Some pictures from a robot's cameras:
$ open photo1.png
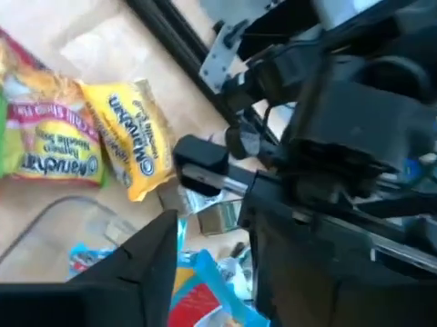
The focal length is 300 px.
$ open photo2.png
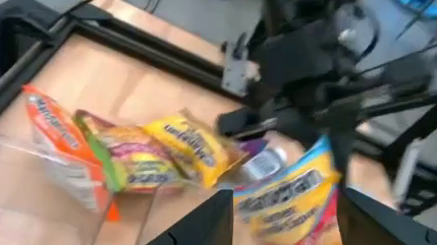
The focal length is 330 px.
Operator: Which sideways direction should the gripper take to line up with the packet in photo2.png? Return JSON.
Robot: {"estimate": "right"}
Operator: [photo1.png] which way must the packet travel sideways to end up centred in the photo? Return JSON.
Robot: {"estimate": "right"}
